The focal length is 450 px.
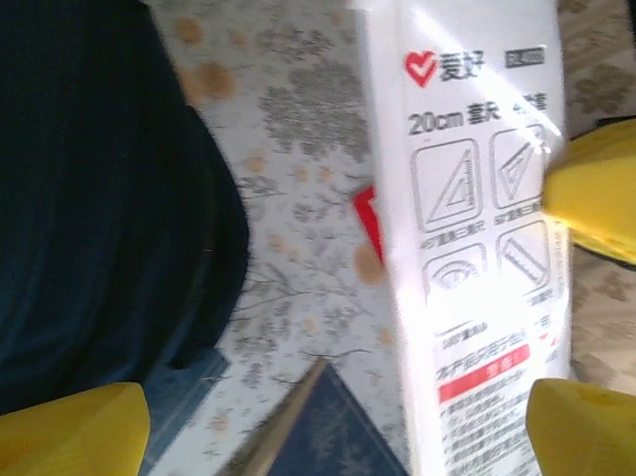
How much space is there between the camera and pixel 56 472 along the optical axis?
0.07 m

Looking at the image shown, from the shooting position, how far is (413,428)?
137 millimetres

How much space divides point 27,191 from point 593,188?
19.6 cm

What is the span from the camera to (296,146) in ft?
1.24

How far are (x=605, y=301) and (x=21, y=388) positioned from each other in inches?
29.20

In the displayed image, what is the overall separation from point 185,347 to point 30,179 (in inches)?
3.61

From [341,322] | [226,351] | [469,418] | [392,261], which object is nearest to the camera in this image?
[392,261]

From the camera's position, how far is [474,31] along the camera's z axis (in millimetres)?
122

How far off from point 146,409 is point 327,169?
32.2 centimetres

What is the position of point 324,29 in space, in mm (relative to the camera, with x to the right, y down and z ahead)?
(7, -208, 442)

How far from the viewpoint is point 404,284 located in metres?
0.13

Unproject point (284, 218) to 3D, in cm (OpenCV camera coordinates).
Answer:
(-2.6, -1.5, 35.1)

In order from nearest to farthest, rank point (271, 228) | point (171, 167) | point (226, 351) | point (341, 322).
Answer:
point (171, 167) < point (226, 351) < point (271, 228) < point (341, 322)

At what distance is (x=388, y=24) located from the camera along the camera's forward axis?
0.356 ft

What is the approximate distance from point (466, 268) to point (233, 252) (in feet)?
0.41

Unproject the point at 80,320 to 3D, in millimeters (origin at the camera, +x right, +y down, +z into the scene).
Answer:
(-94, 33, 177)

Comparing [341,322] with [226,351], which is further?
[341,322]

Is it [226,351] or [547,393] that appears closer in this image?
[547,393]

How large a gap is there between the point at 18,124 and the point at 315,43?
31.7cm

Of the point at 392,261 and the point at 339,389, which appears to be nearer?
the point at 392,261

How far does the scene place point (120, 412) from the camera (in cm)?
8.4

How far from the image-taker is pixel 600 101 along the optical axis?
0.59 m

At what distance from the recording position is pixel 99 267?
0.613 ft
